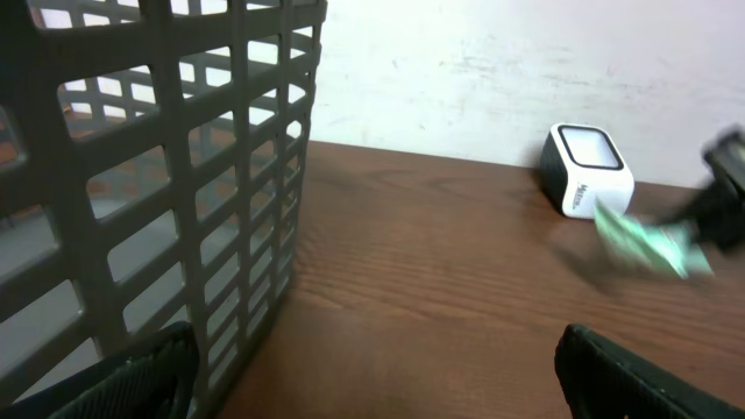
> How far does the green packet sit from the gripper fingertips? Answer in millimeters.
311
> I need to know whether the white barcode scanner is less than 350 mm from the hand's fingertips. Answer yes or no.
no
